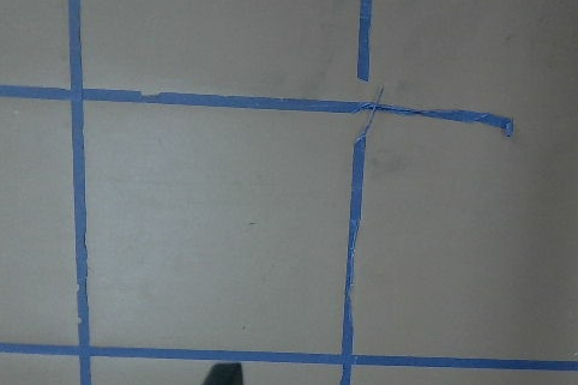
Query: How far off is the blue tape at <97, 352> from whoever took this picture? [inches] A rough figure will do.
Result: 20
